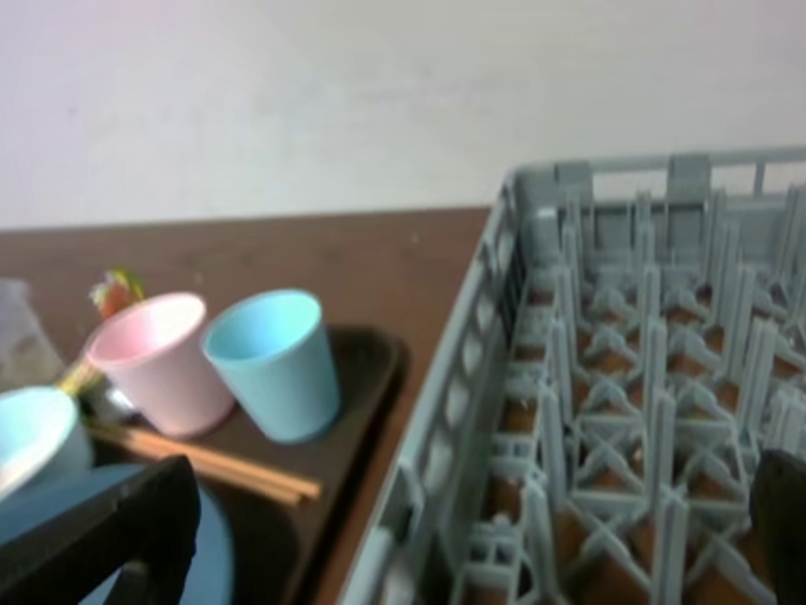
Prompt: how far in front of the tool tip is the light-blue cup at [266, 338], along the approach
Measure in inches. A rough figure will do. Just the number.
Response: 10

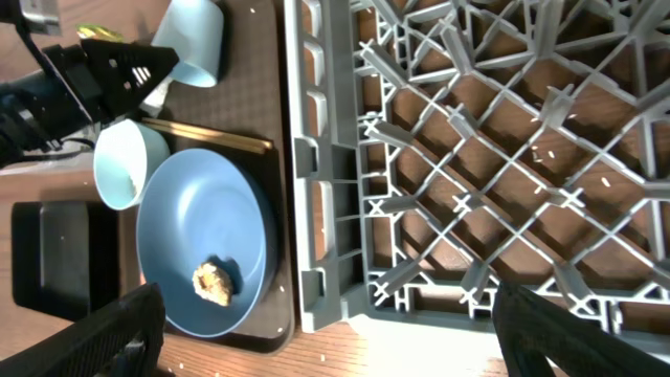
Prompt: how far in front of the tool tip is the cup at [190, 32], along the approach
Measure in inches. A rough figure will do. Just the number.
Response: 13

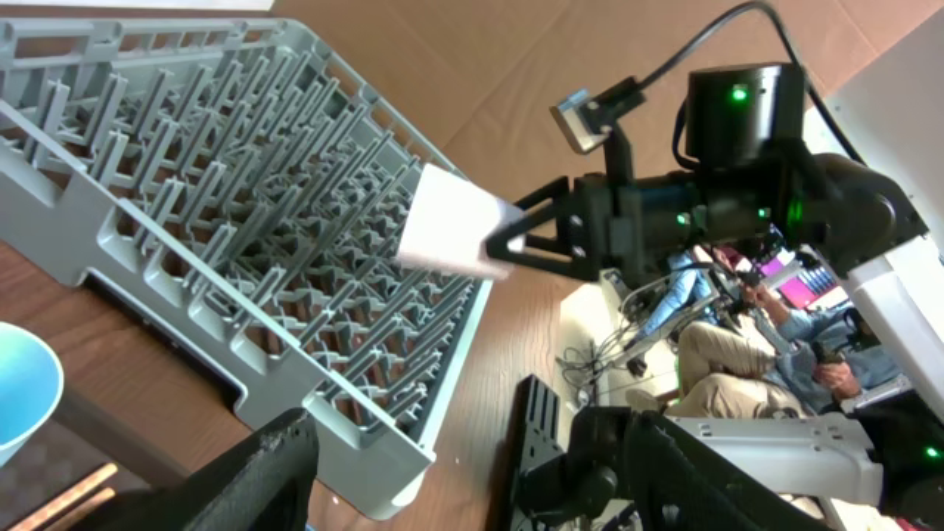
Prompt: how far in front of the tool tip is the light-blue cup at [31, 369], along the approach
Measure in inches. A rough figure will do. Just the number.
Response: 5

